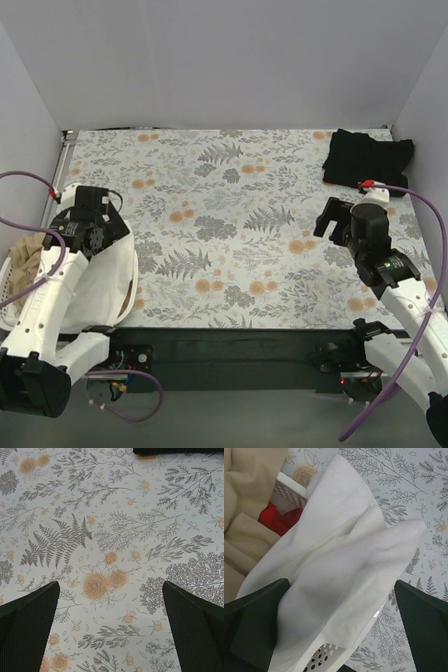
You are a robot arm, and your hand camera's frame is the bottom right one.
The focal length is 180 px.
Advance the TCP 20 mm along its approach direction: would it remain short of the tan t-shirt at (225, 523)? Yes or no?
Yes
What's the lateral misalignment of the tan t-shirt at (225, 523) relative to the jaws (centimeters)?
11.0 to the left
